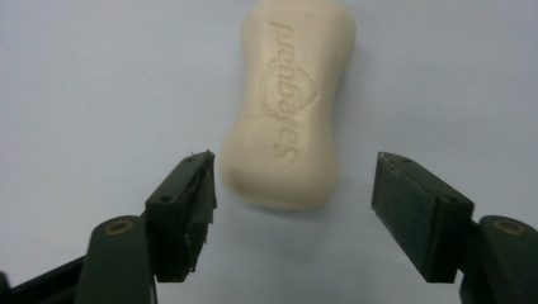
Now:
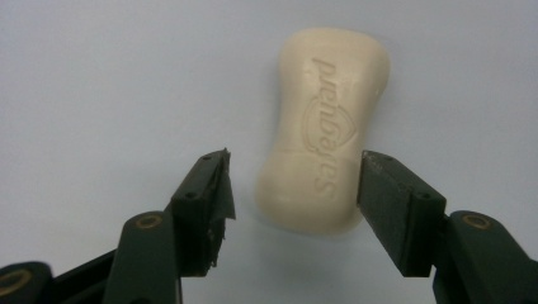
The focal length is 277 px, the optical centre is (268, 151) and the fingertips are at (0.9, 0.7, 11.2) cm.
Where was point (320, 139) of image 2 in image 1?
[279, 103]
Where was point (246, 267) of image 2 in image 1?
[219, 251]
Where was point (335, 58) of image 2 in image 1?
[293, 20]
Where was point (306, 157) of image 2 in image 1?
[264, 122]
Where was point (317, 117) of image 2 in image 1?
[275, 79]
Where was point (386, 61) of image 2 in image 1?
[350, 21]
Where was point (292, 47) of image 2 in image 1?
[250, 13]
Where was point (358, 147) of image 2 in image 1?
[321, 111]
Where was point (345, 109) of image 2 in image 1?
[305, 71]
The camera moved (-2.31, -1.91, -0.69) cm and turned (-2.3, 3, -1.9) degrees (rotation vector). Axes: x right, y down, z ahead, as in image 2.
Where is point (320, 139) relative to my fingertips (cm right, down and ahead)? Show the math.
Same point in image 1: (279, 103)
Lens distortion: small
Corrected for the turn = (279, 103) rotated by (2.3, -3, 1.9) degrees = (266, 92)
Disparity in x = 266 - 320 = -54 px
Pixels from centre = 266 - 268 = -2 px
Depth = (focal length × move right - pixels from centre × move ahead) / disparity = (277 × (-2.31) - (-2) × (-0.69)) / (-54) = (-639.87 - 1.38) / (-54) = -641.25 / (-54) = 11.9 cm
Right of the camera = (x - centre x) × depth / focal length = (320 - 268) × 11.9 / 277 = 2.2 cm
Down from the camera = (y - centre y) × depth / focal length = (139 - 151) × 11.9 / 277 = -0.5 cm
Offset = (right, down, depth) - fingertips = (2.2, -0.5, 11.9) - (0.9, 0.7, 11.2) = (1.3, -1.2, 0.7) cm
If I closed now, would that point be between the fingertips? maybe
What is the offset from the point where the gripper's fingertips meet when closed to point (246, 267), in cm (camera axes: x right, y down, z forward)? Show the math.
Same point in image 1: (219, 251)
Lens distortion: small
Corrected for the turn = (219, 251) rotated by (2.3, -3, 1.9) degrees = (202, 238)
Disparity in x = 202 - 246 = -44 px
Pixels from centre = 202 - 268 = -66 px
Depth = (focal length × move right - pixels from centre × move ahead) / disparity = (277 × (-2.31) - (-66) × (-0.69)) / (-44) = (-639.87 - 45.54) / (-44) = -685.41 / (-44) = 15.6 cm
Right of the camera = (x - centre x) × depth / focal length = (246 - 268) × 15.6 / 277 = -1.2 cm
Down from the camera = (y - centre y) × depth / focal length = (267 - 151) × 15.6 / 277 = 6.5 cm
Offset = (right, down, depth) - fingertips = (-1.2, 6.5, 15.6) - (0.9, 0.7, 11.2) = (-2.1, 5.8, 4.4) cm
If I closed now, would that point be between the fingertips? no
